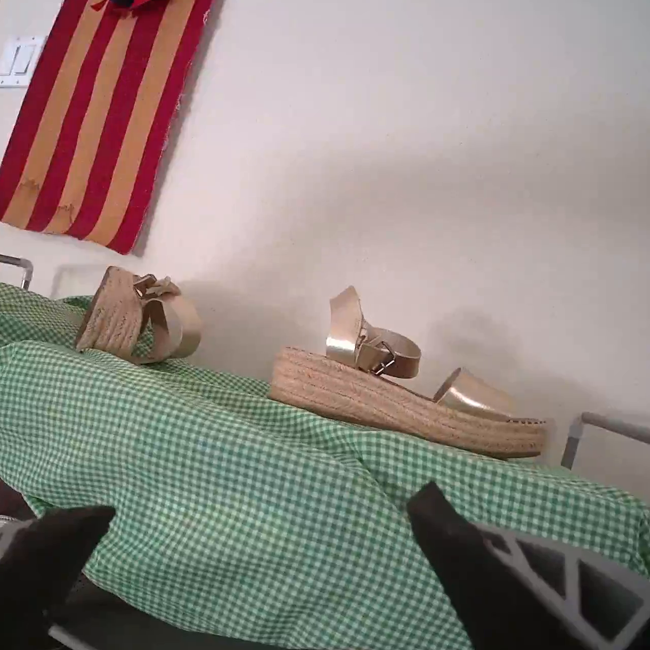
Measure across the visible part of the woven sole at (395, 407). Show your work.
Physical size ~ 24.2 cm
Edge pixels: (272, 371), (542, 450)
Size in the image = sqrt((542 - 272)**2 + (450 - 371)**2) = 281 px
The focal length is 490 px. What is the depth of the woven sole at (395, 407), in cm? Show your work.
Depth = focal length * physical size / size in the image = 490 * 24.2 / 281 = 42.2 cm
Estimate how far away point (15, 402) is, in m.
0.429
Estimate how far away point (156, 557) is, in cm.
36.8
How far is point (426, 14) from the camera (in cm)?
64.1
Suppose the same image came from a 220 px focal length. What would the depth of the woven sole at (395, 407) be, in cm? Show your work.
Depth = focal length * physical size / size in the image = 220 * 24.2 / 281 = 18.9 cm
